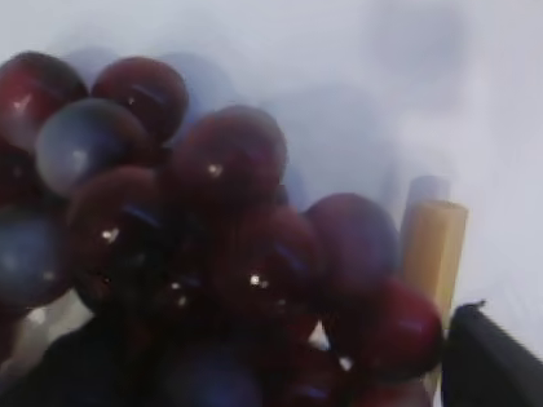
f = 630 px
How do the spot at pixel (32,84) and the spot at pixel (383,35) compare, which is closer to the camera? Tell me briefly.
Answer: Looks like the spot at pixel (32,84).
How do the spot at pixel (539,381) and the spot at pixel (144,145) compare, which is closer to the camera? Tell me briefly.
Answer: Looks like the spot at pixel (539,381).
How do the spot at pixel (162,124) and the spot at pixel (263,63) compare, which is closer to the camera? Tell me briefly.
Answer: Looks like the spot at pixel (162,124).
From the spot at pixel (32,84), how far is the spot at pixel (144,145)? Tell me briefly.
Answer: That's roughly 2.4 cm.
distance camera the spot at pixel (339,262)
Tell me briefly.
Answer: I'd say 10.9 cm.
